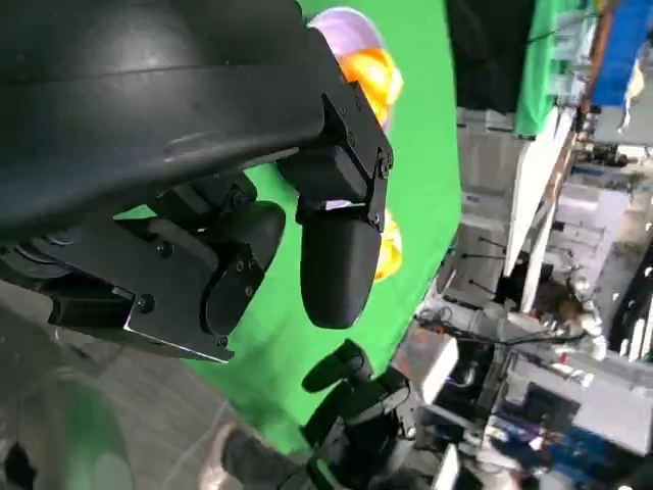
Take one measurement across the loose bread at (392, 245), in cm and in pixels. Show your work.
Physical size ~ 8.3 cm
Edge pixels: (387, 278), (396, 221)
Size in pixels = sqrt((396 - 387)**2 + (278 - 221)**2) = 58 px
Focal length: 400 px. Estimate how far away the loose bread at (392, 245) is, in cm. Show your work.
Distance from the camera = focal length * physical size / size in pixels = 400 * 8.3 / 58 = 57.2 cm
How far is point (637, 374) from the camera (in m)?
1.63
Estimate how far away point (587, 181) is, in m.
3.92
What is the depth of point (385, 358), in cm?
73.8
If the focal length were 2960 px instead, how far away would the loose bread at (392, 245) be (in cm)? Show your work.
Distance from the camera = focal length * physical size / size in pixels = 2960 * 8.3 / 58 = 423.6 cm
